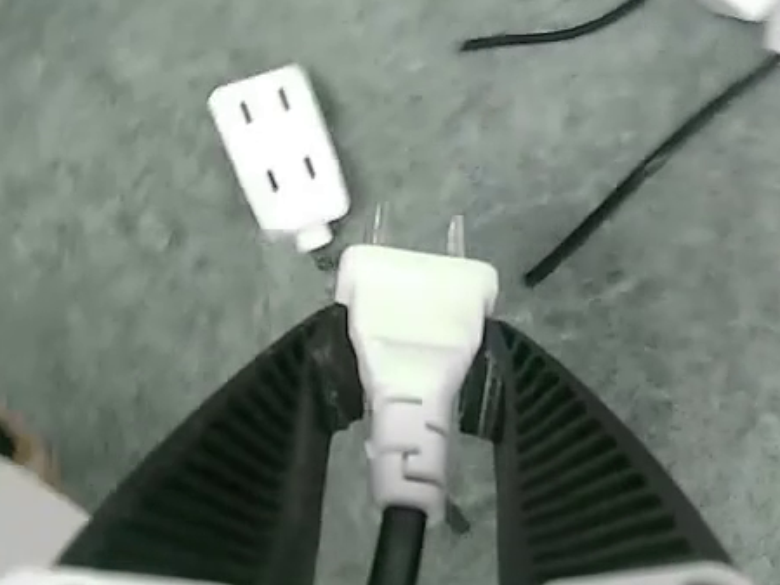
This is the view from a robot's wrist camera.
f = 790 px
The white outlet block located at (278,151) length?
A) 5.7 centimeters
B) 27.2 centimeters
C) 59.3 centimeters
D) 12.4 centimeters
A
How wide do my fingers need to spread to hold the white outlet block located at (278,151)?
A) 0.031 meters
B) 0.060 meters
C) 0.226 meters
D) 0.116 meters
A
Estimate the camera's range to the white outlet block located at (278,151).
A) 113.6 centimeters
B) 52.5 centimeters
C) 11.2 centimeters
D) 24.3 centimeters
D
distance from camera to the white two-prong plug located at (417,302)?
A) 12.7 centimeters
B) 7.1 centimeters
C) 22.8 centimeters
A
